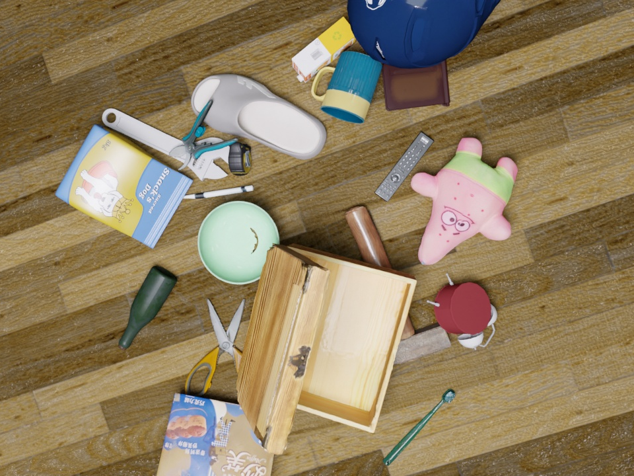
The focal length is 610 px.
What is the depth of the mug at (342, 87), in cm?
109.5
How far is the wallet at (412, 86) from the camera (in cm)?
110.9
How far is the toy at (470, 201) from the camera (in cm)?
107.6
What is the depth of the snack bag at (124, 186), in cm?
114.1
